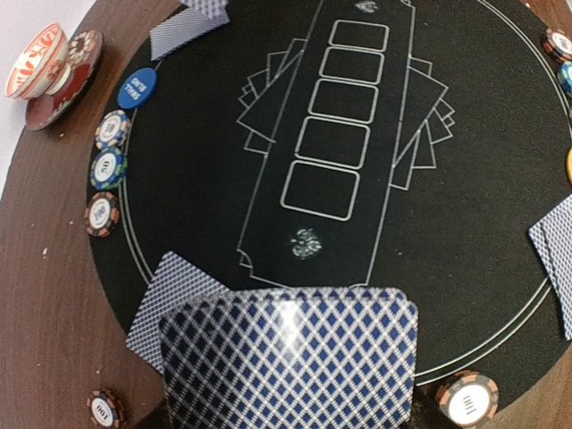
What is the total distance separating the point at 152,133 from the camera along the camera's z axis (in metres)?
0.235

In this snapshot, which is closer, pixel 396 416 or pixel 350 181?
pixel 396 416

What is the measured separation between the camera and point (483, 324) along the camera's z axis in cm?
15.6

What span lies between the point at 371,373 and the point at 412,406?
0.061 ft

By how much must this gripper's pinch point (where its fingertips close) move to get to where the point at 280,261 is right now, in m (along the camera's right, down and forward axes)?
(-0.010, -0.029, 0.097)

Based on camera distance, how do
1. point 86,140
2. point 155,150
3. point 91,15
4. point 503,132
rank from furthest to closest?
point 91,15
point 86,140
point 155,150
point 503,132

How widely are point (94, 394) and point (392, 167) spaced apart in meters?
0.300

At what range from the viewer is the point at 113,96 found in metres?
0.259

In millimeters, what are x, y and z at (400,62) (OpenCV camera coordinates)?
(83, -126, 202)

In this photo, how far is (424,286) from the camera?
16.9 cm

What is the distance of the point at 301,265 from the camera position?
0.613 ft

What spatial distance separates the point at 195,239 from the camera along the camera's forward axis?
205 millimetres

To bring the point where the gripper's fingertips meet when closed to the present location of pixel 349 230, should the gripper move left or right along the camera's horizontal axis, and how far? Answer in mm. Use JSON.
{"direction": "right", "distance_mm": 34}

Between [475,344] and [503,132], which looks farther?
[503,132]

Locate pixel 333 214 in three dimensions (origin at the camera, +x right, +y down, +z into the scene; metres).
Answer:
(0.025, -0.005, 0.189)

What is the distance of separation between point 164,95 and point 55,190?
164 millimetres

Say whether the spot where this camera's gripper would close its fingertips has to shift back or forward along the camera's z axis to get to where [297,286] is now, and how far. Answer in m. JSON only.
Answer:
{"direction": "forward", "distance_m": 0.092}

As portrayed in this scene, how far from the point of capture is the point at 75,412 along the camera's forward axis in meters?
0.202

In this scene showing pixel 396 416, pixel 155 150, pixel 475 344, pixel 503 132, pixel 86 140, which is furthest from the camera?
pixel 86 140

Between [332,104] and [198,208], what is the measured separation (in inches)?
4.83

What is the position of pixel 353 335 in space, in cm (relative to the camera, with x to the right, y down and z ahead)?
(1.3, 2.4, 6.2)

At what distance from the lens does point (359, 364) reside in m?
0.061

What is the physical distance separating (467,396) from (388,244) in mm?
108

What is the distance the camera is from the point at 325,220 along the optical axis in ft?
0.622

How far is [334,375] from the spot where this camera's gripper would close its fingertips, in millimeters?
39

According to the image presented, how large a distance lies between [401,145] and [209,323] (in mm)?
174
